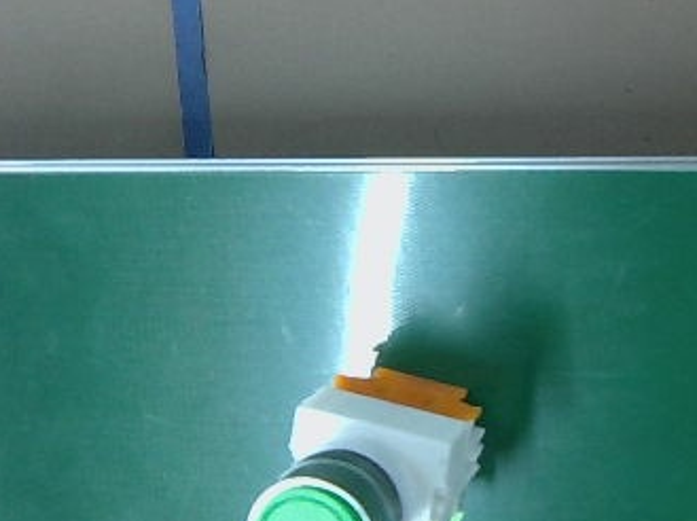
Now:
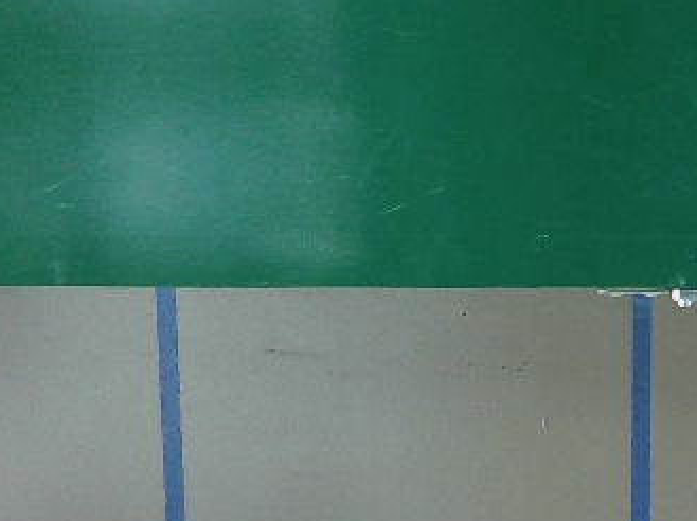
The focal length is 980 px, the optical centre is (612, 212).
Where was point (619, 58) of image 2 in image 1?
out of view
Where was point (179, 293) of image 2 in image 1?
out of view
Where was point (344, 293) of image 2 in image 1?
out of view
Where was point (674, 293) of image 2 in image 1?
out of view
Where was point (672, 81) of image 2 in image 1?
out of view
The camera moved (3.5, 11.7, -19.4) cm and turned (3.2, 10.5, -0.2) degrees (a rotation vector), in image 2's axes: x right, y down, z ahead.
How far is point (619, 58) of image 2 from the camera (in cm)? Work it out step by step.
Same point in image 1: out of view, so can't triangulate
Estimated depth ≈ 43.1 cm
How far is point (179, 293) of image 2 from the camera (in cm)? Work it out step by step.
Same point in image 1: out of view, so can't triangulate
Estimated depth ≈ 50.4 cm
